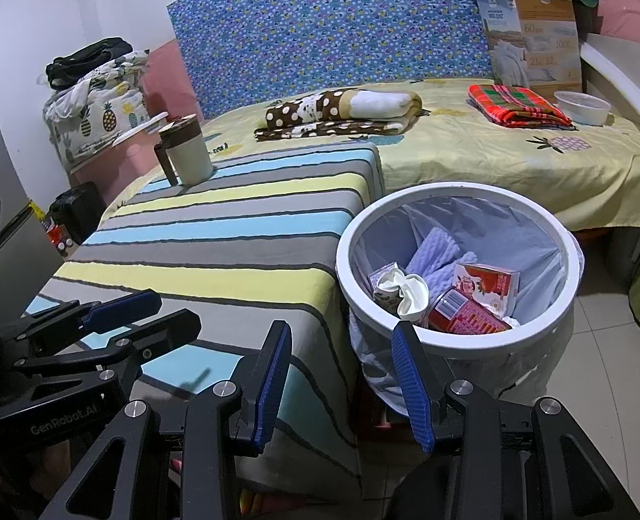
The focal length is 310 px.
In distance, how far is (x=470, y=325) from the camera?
0.250 meters

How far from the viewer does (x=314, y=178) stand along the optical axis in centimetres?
46.2

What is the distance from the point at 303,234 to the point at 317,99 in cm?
68.1

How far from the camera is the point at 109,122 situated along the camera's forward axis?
1.018 meters

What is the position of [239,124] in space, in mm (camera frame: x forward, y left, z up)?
(1268, 371, 608)

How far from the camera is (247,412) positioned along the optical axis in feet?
0.237

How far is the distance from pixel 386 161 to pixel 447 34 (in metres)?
1.082

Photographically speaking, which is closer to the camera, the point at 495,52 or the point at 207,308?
the point at 207,308

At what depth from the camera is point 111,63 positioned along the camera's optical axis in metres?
0.933

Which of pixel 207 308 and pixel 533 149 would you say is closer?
pixel 207 308

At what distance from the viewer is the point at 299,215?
15.14 inches

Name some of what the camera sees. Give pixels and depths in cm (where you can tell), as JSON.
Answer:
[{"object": "crumpled paper cup", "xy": [403, 290], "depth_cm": 22.6}, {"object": "bowl", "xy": [583, 106]}, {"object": "red packet", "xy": [466, 317], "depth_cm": 25.5}, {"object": "purple foam sheet", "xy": [433, 255], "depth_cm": 36.6}, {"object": "red carton", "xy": [488, 282], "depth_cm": 29.3}, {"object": "bin", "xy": [456, 347], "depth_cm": 18.9}]

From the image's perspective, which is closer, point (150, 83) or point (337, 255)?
point (337, 255)

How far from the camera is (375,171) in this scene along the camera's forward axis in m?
0.516

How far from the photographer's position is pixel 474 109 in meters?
0.847

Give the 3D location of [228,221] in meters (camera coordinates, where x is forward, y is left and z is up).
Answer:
(0.422, 0.130, 0.054)

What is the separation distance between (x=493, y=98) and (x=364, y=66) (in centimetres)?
77.1

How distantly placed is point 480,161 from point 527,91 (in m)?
0.599
